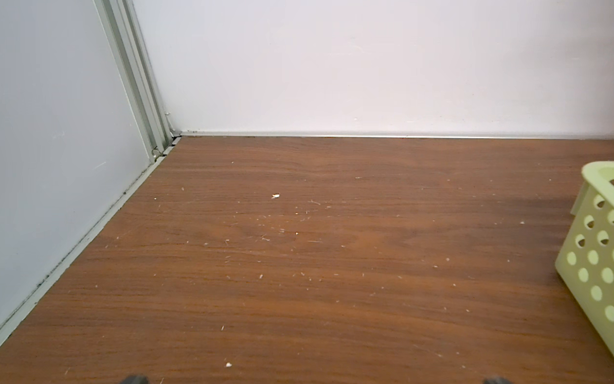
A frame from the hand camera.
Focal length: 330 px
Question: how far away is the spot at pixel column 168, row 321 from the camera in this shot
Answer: Its depth is about 244 millimeters.

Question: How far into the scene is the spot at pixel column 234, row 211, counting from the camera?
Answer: 342 millimeters or so.

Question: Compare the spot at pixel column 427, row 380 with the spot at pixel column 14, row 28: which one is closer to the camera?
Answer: Going with the spot at pixel column 427, row 380.

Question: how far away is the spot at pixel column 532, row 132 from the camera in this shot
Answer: Around 467 millimeters.

